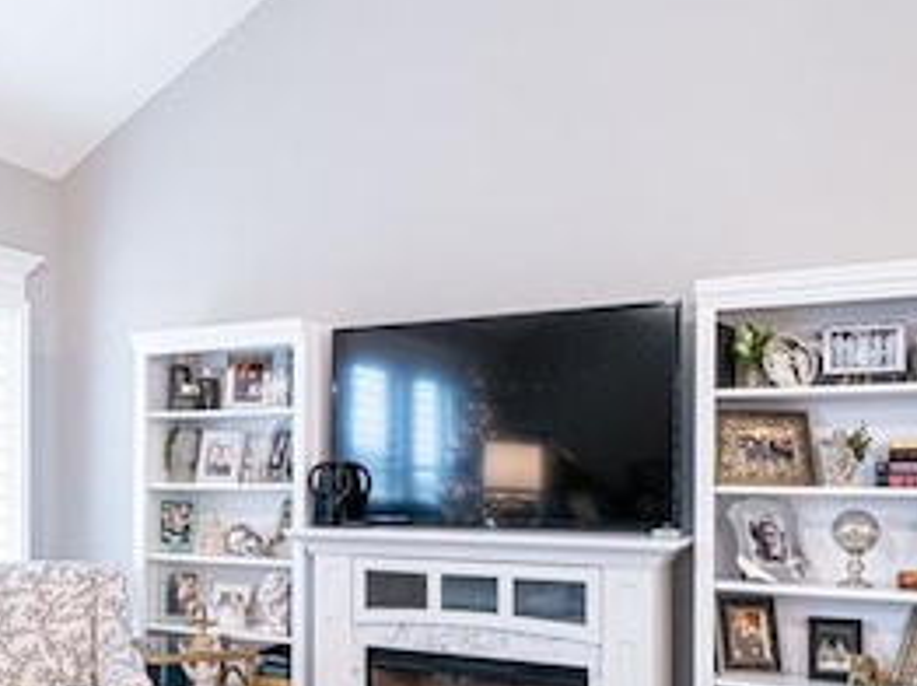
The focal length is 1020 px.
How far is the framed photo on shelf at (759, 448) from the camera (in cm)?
325.6
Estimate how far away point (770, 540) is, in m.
3.305
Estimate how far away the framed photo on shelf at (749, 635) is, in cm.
325.4
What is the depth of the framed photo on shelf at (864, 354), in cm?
312.5
